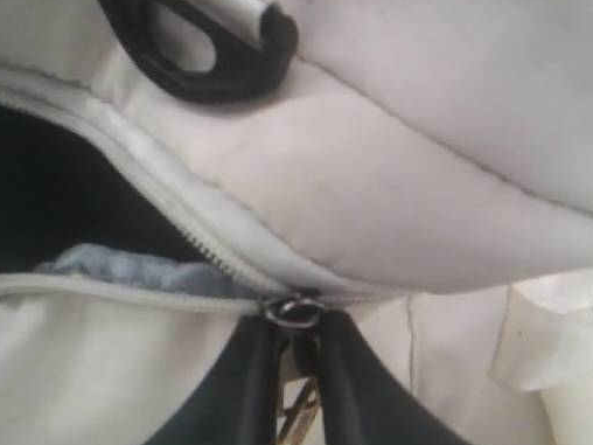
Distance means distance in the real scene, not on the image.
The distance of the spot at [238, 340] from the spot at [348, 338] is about 2.0 cm.
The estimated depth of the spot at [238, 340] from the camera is 10.4 cm.
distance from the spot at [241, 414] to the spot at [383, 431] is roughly 2.0 cm
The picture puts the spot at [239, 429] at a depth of 7.7 cm.
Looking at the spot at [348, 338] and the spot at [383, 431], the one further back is the spot at [348, 338].
